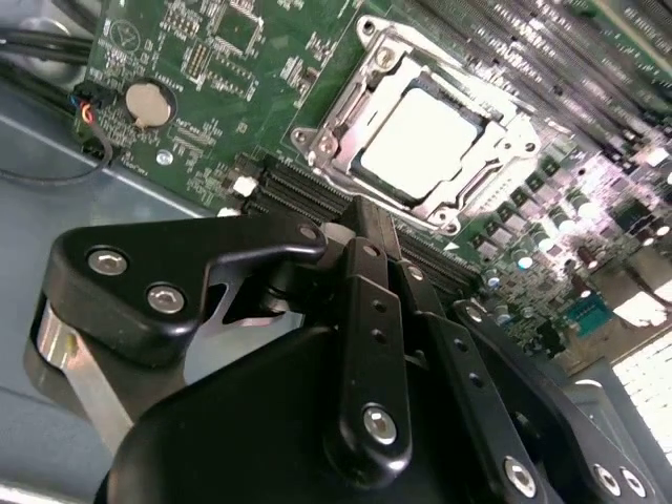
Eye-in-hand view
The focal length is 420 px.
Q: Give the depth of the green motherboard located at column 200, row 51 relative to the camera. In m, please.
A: Depth: 0.178 m.
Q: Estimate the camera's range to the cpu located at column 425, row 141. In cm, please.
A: The cpu located at column 425, row 141 sits about 18.9 cm away.
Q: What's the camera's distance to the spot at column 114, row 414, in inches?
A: The depth is 2.5 in.
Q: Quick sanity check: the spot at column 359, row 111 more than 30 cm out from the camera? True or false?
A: False
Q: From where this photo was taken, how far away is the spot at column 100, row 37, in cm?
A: Roughly 17.6 cm.
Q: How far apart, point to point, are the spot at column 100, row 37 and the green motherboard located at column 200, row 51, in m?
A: Roughly 0.043 m in a straight line.
